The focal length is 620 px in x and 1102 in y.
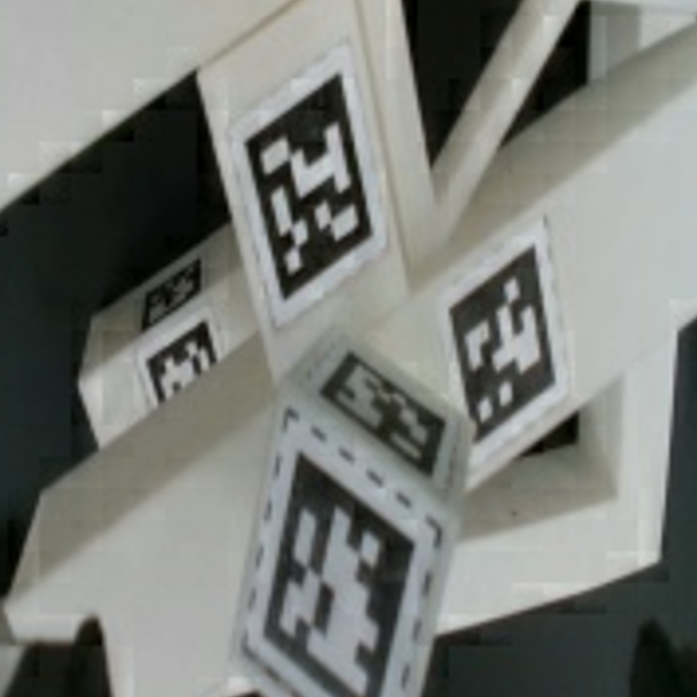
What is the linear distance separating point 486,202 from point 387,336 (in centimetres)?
3.1

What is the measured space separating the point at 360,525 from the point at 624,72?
0.105m

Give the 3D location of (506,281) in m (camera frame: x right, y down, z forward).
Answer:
(0.034, -0.008, 0.137)

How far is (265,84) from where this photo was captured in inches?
4.71

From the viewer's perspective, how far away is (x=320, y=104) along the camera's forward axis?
12.2cm

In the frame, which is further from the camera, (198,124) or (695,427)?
(695,427)

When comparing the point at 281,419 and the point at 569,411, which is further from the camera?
the point at 569,411

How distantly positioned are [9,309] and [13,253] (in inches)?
0.44

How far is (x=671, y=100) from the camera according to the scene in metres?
0.138

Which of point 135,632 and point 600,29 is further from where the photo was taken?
point 600,29

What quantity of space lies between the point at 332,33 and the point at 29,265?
0.142m

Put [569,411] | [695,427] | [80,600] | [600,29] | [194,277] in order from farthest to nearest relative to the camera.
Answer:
[695,427]
[600,29]
[194,277]
[569,411]
[80,600]

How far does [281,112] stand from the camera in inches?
4.77

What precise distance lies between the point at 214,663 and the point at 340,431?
0.053 m

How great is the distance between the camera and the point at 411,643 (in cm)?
9.8

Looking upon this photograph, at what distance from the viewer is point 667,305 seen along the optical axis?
14.6 cm

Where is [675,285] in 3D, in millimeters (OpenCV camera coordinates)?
(75, -8, 145)

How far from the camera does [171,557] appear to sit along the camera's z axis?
12.6cm

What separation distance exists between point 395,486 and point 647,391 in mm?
169

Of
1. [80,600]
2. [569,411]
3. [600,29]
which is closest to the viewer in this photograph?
[80,600]

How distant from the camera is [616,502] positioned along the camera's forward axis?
0.238 metres

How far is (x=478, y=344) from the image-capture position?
13.9cm

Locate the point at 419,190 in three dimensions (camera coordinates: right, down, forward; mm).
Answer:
(16, -20, 138)
